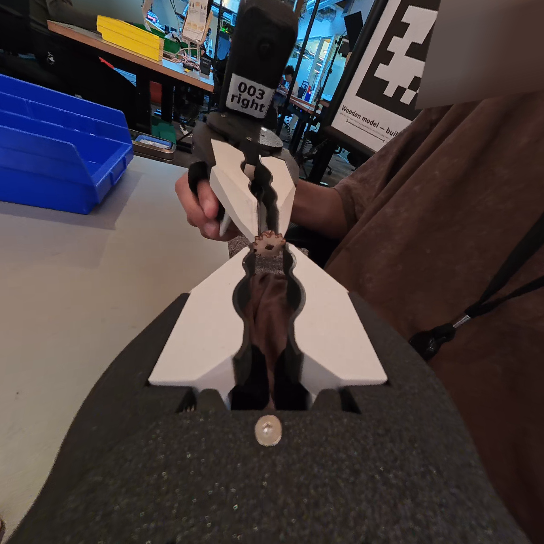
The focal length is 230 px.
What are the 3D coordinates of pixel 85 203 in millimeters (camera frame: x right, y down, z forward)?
(-260, -96, 319)

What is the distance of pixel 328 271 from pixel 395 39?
43.8cm

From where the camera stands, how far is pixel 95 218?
335mm

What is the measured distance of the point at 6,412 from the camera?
0.524ft

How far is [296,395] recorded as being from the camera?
0.735ft

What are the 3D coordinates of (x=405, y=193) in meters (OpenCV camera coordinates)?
(0.153, -0.091, 0.262)

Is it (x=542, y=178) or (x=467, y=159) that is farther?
(x=467, y=159)

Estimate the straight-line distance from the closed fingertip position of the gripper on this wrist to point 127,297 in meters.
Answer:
0.20

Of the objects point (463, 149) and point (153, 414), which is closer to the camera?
point (153, 414)

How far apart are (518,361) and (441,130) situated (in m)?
0.24

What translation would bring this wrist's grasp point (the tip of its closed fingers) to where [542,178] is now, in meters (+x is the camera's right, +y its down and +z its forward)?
(0.224, -0.063, 0.036)

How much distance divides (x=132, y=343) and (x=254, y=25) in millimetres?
219

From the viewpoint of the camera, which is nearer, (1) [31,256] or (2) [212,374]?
(2) [212,374]

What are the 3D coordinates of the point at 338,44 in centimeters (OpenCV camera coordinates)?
(63.3, -215.4, 216.4)

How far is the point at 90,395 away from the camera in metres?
0.06

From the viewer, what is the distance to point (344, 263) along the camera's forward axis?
304 millimetres

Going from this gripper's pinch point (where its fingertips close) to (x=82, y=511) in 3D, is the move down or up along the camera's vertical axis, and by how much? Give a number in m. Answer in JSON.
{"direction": "down", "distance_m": 0.056}

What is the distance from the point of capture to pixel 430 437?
5.2cm

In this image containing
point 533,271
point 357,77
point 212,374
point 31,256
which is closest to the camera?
point 212,374

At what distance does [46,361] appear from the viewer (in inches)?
7.44

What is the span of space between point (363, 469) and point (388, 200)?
12.39 inches

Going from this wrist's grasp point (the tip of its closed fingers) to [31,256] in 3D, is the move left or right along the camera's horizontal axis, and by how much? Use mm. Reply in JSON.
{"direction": "left", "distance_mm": 269}

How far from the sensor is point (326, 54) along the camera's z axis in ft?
15.65

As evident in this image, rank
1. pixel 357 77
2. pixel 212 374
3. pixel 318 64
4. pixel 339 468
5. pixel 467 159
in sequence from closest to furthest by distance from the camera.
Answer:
pixel 339 468 < pixel 212 374 < pixel 467 159 < pixel 357 77 < pixel 318 64

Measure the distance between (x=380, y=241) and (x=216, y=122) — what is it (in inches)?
8.42

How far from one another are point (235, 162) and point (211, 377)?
0.15 m

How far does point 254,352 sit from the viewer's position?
25.6 centimetres
